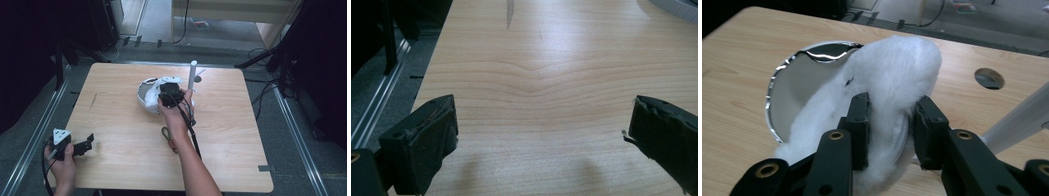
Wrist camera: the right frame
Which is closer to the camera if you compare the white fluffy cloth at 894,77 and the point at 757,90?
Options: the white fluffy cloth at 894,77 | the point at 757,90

the white fluffy cloth at 894,77

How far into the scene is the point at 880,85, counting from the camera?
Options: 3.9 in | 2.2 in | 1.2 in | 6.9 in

3.9 in

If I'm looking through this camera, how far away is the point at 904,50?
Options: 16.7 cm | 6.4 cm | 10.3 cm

10.3 cm

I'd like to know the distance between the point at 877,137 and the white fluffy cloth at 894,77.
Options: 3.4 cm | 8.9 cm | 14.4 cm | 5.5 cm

3.4 cm

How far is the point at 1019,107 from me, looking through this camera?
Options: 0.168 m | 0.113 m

0.113 m

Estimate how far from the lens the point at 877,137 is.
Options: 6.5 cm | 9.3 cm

9.3 cm

